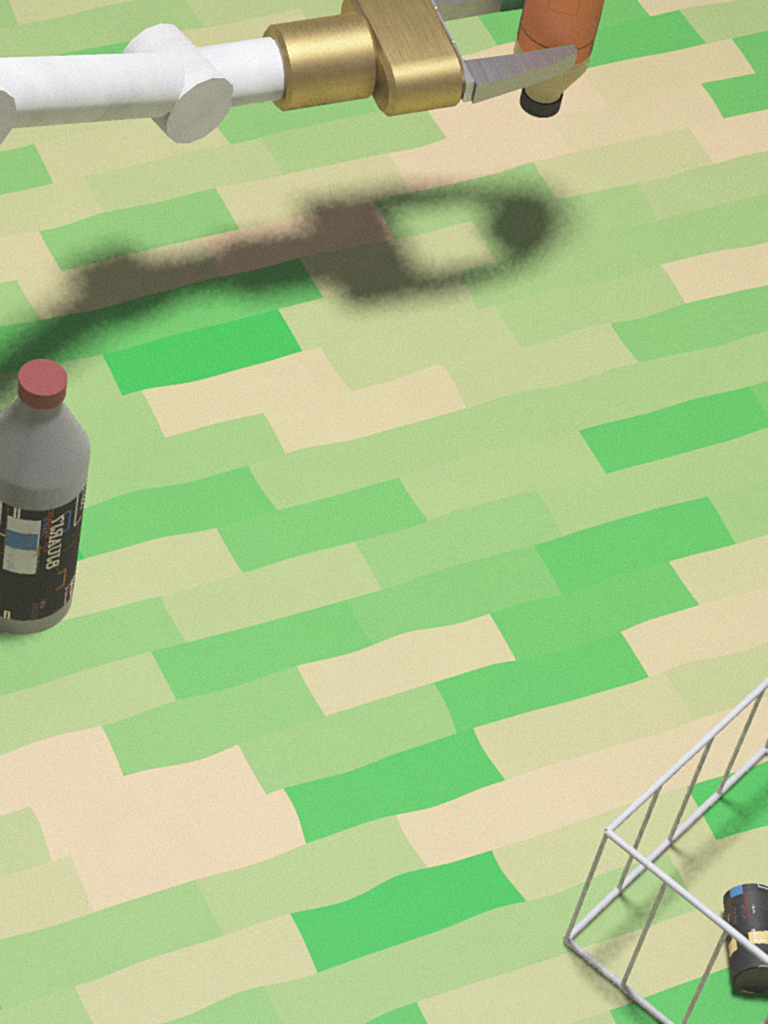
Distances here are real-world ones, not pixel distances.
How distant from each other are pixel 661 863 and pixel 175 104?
23.12 inches

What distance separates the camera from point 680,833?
1930 mm

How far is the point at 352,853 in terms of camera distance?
1.89 metres

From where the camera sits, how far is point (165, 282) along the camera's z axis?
2.18m

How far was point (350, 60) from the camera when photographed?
1988 millimetres

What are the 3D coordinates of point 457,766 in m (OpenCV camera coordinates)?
(0.048, 0.167, 1.941)

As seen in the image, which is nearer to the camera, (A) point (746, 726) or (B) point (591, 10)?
(A) point (746, 726)

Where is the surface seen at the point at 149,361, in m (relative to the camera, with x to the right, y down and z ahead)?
(-0.168, -0.108, 2.128)

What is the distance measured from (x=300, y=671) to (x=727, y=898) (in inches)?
12.58

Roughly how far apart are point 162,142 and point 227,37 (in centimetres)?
13.8

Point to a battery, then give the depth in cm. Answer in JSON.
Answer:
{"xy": [754, 926], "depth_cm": 185.8}

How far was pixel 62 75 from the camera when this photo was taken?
1.79 meters

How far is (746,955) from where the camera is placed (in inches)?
72.72

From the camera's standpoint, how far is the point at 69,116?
5.952 feet

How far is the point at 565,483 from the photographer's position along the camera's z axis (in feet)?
6.94

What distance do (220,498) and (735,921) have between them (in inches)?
18.43

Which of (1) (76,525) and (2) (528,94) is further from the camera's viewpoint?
(2) (528,94)
